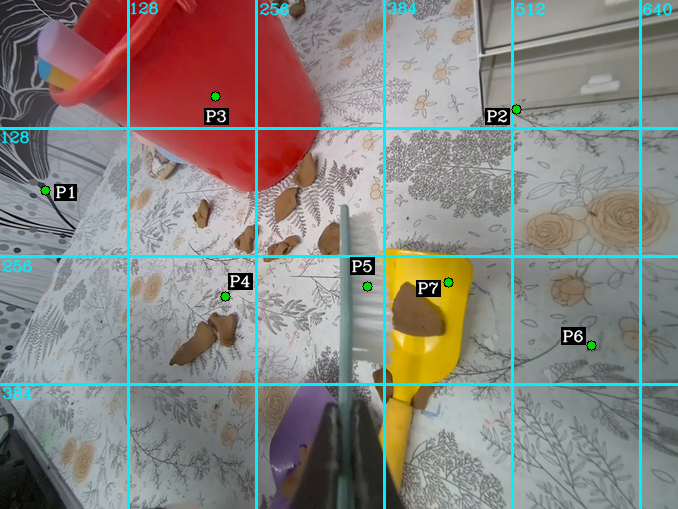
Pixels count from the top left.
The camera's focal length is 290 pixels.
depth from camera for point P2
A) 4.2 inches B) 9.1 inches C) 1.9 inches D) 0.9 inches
B
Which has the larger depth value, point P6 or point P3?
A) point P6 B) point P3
B
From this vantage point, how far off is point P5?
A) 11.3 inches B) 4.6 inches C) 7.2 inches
B
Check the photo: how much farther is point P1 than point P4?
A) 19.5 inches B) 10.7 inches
B
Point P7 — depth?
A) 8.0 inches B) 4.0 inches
A
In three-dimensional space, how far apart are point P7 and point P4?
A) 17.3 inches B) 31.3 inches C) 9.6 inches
C
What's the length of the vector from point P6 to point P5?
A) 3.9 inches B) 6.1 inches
B
